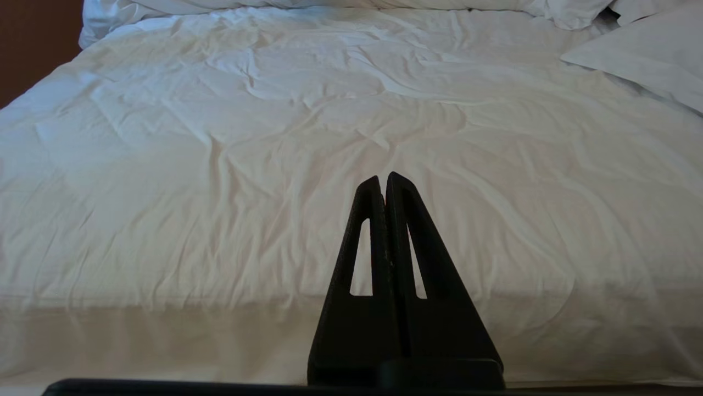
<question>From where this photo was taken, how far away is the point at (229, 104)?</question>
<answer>0.721 meters.</answer>
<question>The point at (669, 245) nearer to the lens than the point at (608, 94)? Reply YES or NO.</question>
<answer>YES.</answer>
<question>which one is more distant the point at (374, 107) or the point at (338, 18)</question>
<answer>The point at (338, 18).</answer>
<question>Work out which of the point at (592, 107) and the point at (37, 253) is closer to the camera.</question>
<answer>The point at (37, 253).</answer>
